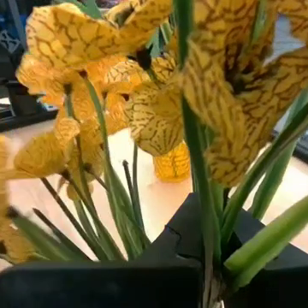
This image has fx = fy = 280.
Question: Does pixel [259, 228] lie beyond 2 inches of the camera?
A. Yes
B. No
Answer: A

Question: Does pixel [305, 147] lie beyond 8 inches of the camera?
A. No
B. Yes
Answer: B

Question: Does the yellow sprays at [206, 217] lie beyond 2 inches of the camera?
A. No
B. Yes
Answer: B

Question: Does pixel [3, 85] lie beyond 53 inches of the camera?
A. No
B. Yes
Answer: A

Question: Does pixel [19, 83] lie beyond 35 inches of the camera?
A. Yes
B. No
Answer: B

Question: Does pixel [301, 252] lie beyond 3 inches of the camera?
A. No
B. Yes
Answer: A

